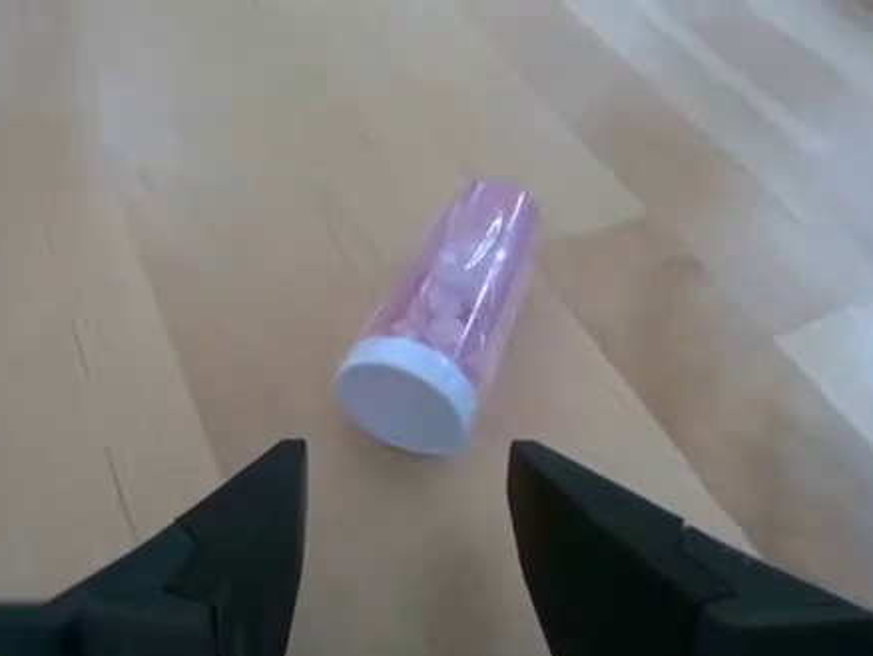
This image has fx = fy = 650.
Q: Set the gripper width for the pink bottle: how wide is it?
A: About 1.0 inches, judging by the image.
